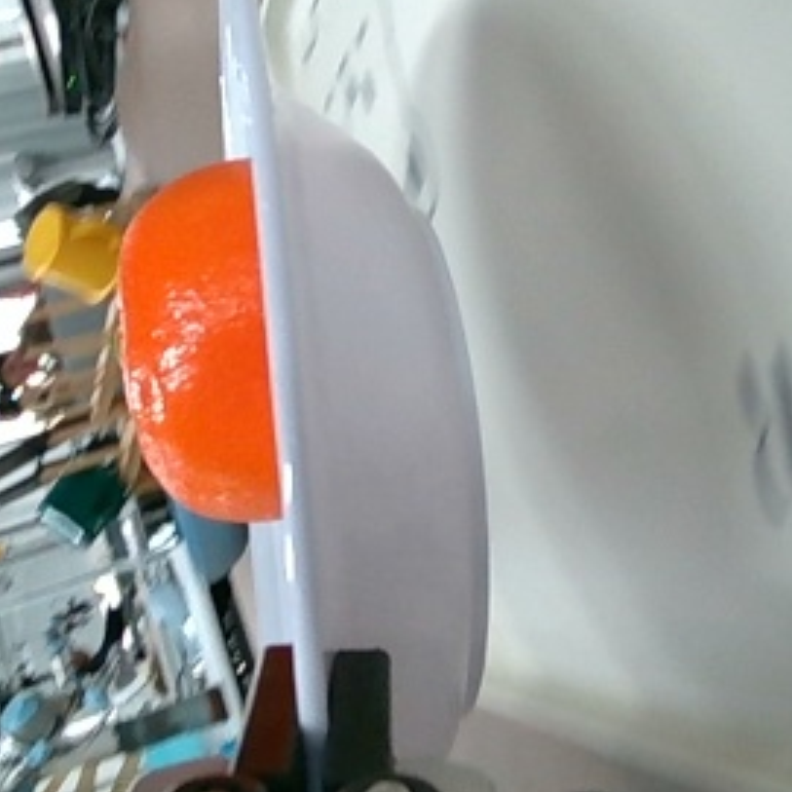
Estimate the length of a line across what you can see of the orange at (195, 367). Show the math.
True span ≈ 6.4 cm
Edge pixels: (179, 181), (209, 515)
Span in the image = √((209 - 179)² + (515 - 181)²) = 335 px
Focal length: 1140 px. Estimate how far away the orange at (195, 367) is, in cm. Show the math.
Depth = focal length · true span / span in the image = 1140 · 6.4 / 335 = 21.8 cm
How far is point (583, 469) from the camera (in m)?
0.289
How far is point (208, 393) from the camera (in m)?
0.198
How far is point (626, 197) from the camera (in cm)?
23.4
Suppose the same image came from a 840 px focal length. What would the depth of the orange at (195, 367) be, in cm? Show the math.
Depth = focal length · true span / span in the image = 840 · 6.4 / 335 = 16.0 cm
